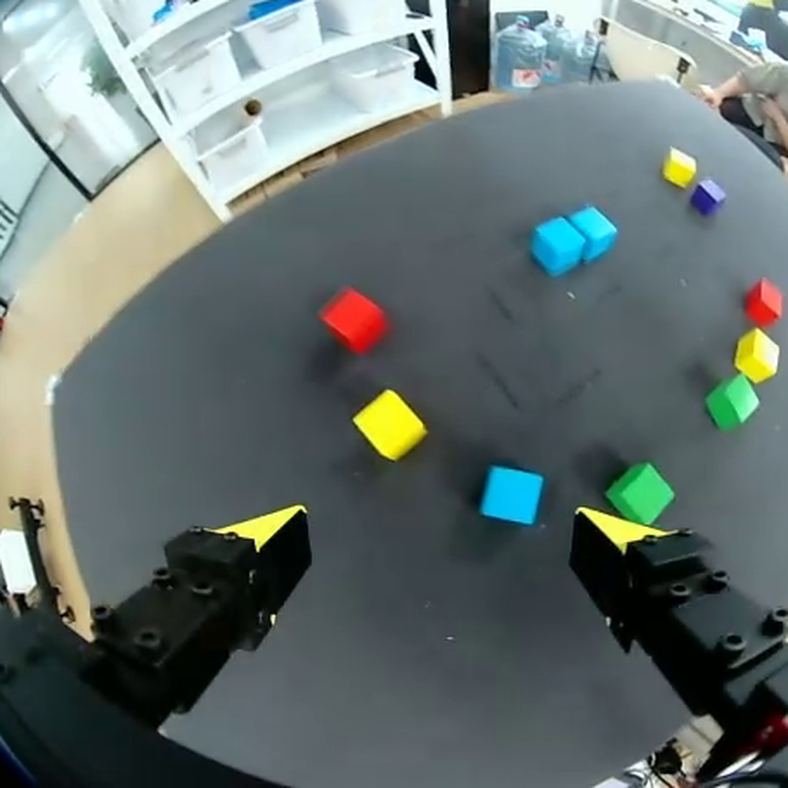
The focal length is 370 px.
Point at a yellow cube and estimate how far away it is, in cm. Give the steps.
Location: (390, 425)
Opposite edges: (370, 443), (409, 409)
Span in pixels = sqrt((409 - 370)**2 + (443 - 409)**2) = 52 px
Real span ~ 3.2 cm
Distance from the camera = focal length * real span / span in pixels = 370 * 3.2 / 52 = 22.8 cm
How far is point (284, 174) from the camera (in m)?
1.308
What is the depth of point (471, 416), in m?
0.250
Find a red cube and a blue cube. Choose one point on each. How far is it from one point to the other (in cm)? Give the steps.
Red cube: at (350, 316), depth ~ 24.7 cm
Blue cube: at (513, 492), depth ~ 20.4 cm
Offset in the image plane ~ 15.3 cm
Depth offset = 24.7 - 20.4 = 4.3 cm
Total distance = sqrt(offset in the image plane**2 + depth offset**2) = sqrt(15.3**2 + 4.3**2) = 15.9 cm
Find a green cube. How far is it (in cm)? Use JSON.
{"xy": [731, 402], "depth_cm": 20.8}
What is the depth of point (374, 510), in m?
0.233
